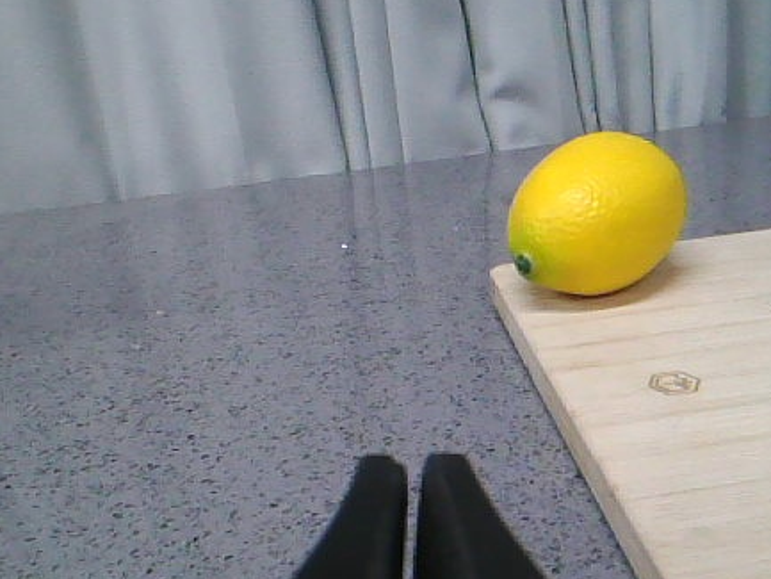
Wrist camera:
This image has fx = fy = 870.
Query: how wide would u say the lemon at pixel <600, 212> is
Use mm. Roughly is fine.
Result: roughly 75 mm
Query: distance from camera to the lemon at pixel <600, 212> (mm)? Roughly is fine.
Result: roughly 349 mm
